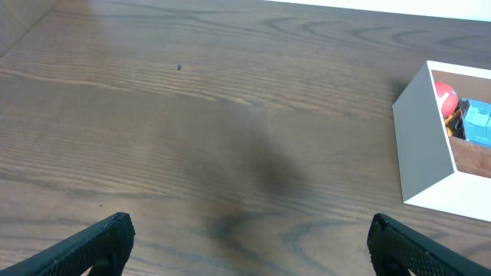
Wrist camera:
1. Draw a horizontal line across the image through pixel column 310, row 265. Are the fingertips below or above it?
The fingertips appear above pixel column 310, row 265 in the image.
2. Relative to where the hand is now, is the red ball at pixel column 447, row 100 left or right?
Right, I think.
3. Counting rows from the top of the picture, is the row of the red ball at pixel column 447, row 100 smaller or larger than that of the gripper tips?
The row number is smaller for the red ball at pixel column 447, row 100.
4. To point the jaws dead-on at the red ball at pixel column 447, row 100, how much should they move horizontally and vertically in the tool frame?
The gripper should go 0.286 meters to the right and 0.034 meters down.
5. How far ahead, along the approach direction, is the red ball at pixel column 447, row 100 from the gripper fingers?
0.271 meters or so.
